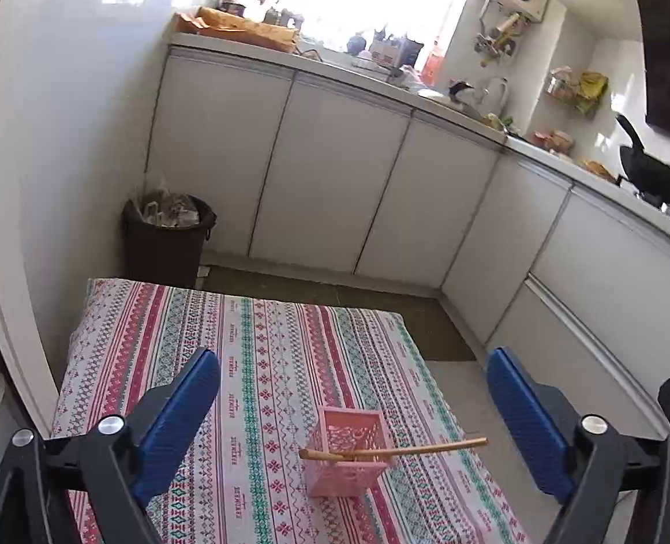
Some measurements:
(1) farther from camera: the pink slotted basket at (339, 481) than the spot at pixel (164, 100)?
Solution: no
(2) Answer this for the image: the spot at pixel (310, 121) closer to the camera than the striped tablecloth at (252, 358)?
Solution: no
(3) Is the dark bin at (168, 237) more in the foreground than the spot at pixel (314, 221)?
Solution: yes
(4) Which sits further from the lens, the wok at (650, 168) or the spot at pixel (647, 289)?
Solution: It's the wok at (650, 168).
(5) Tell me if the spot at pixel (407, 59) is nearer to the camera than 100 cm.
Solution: no
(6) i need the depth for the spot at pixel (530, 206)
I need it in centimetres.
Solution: Its depth is about 103.2 cm.
